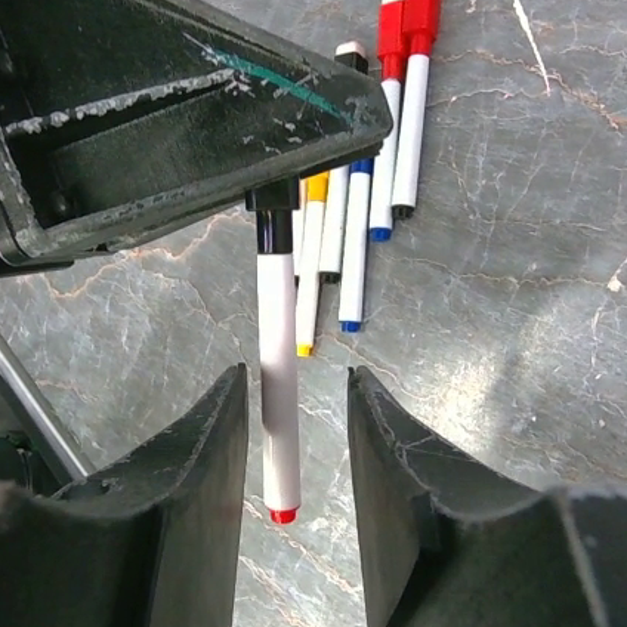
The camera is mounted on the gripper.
The side-to-side move that centers the gripper on the yellow cap at pixel (315, 191) is 8mm right.
